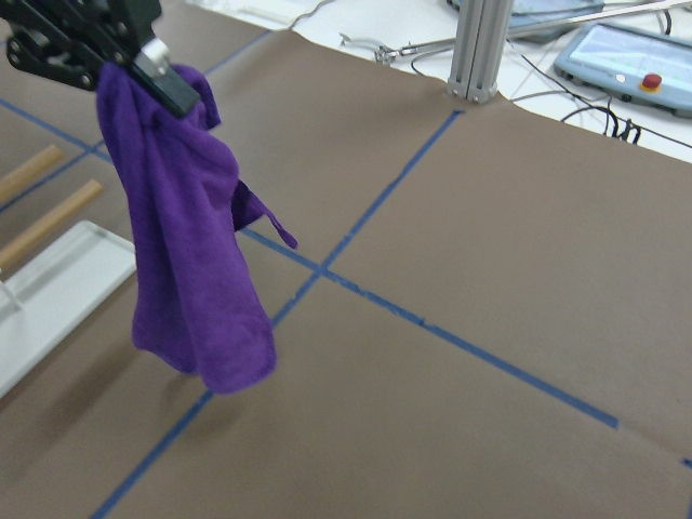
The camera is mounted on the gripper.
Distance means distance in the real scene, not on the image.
dist the point at (87, 493) to the point at (360, 69): 27 inches.
sensor-to-point at (87, 493) distance: 16 inches.
the point at (360, 69) distance to camera: 32 inches.
the point at (370, 356) depth (from camera): 19 inches.
estimated depth of the point at (548, 32): 41 inches.
